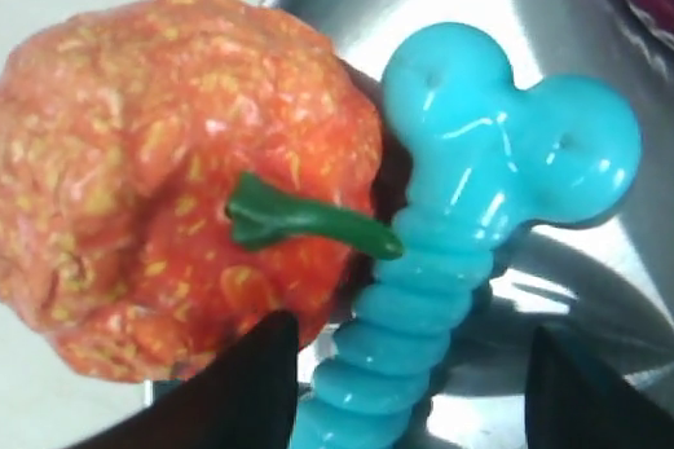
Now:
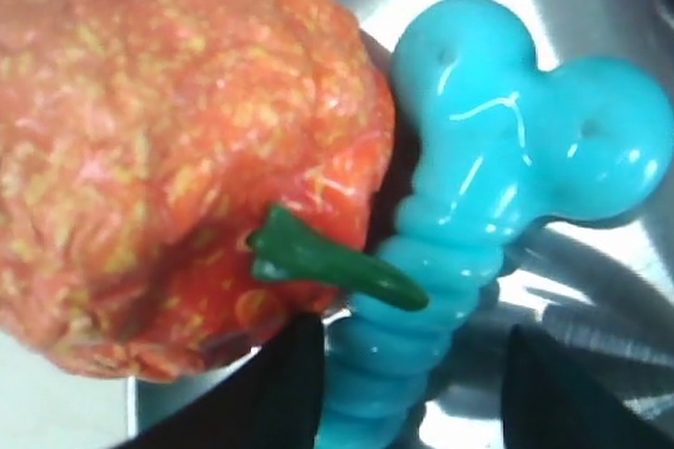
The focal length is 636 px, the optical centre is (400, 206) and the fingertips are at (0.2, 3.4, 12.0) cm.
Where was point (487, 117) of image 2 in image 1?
[473, 134]
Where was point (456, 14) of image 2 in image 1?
[439, 40]
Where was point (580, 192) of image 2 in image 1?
[560, 196]
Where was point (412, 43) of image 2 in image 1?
[399, 68]
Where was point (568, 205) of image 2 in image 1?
[550, 209]
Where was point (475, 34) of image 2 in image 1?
[458, 58]
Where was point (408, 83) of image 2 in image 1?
[397, 106]
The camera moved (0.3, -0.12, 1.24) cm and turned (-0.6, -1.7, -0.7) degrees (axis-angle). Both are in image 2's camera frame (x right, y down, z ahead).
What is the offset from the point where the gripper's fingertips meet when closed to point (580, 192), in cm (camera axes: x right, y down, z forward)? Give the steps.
Same point in image 1: (560, 196)
Lens distortion: small
Corrected for the turn = (560, 196) rotated by (0.6, 1.7, 0.7) degrees = (580, 191)
Parallax in y = 191 - 192 = -1 px, too small to triangulate
Depth ≈ 11.2 cm
Right of the camera = (x - centre x) × depth / focal length = (580 - 400) × 11.2 / 636 = 3.2 cm
Down from the camera = (y - centre y) × depth / focal length = (192 - 206) × 11.2 / 636 = -0.2 cm
Offset = (right, down, depth) - fingertips = (3.2, -0.2, 11.2) - (0.2, 3.4, 12.0) = (3.0, -3.6, -0.8) cm
Between the fingers? no
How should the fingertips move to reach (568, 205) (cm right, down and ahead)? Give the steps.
Same point in image 1: (550, 209)
Lens distortion: small
Corrected for the turn = (550, 209) rotated by (0.6, 1.7, 0.7) degrees = (570, 204)
Parallax in x = 570 - 568 = 2 px, too small to triangulate
Depth ≈ 11.5 cm
Right of the camera = (x - centre x) × depth / focal length = (568 - 400) × 11.5 / 636 = 3.0 cm
Down from the camera = (y - centre y) × depth / focal length = (205 - 206) × 11.5 / 636 = 0.0 cm
Offset = (right, down, depth) - fingertips = (3.0, 0.0, 11.5) - (0.2, 3.4, 12.0) = (2.8, -3.4, -0.5) cm
Between the fingers? no
